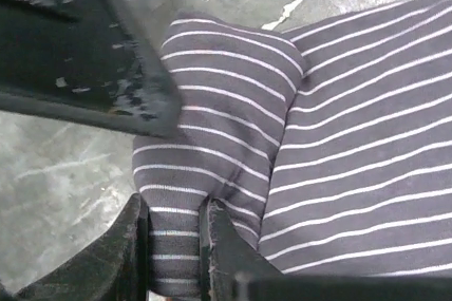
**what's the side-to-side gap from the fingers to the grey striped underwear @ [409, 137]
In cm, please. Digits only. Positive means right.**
6.7

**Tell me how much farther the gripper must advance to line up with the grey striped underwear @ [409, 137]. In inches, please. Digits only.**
0.3

